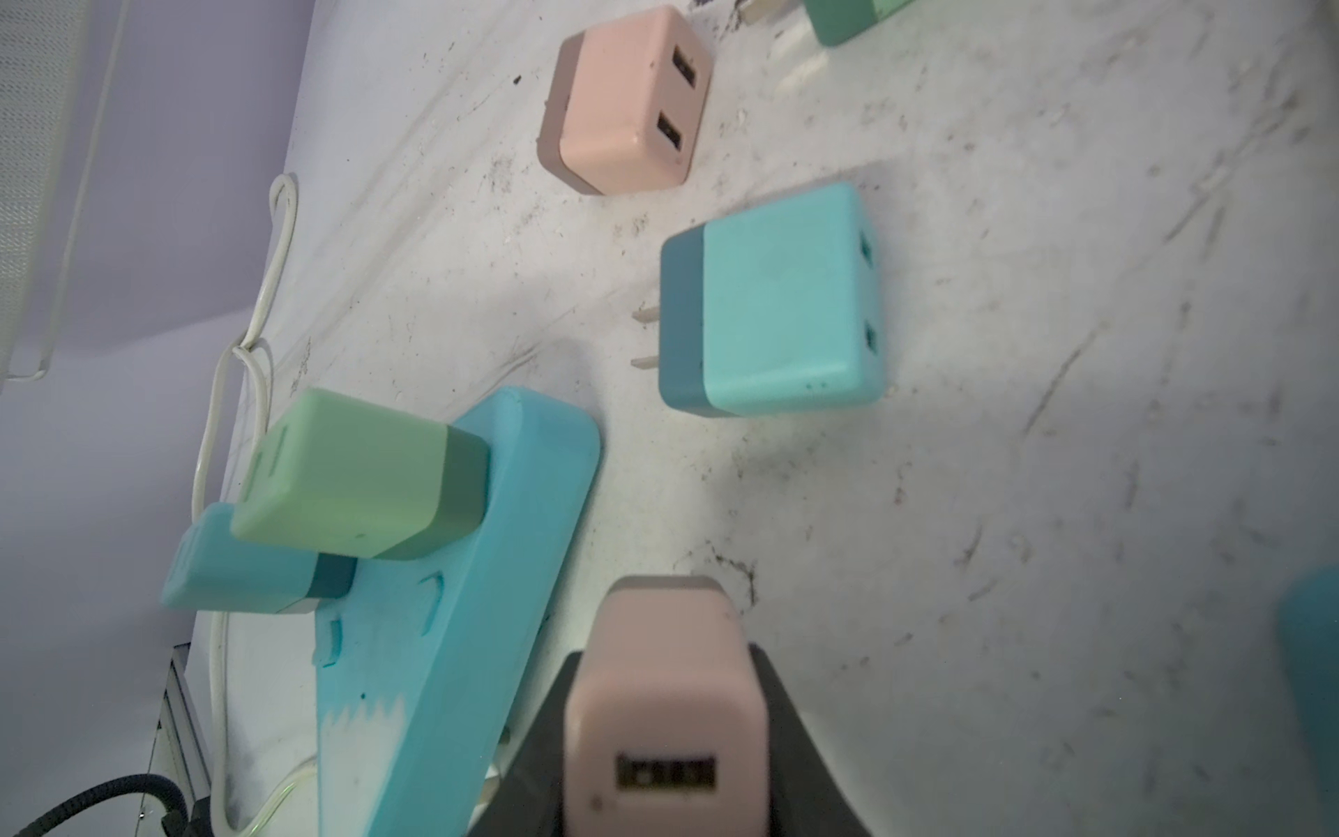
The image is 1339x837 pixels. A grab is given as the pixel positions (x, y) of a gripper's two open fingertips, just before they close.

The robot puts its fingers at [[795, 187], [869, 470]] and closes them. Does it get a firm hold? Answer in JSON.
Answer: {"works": true}

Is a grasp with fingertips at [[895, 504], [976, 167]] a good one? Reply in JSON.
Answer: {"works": false, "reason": "slips"}

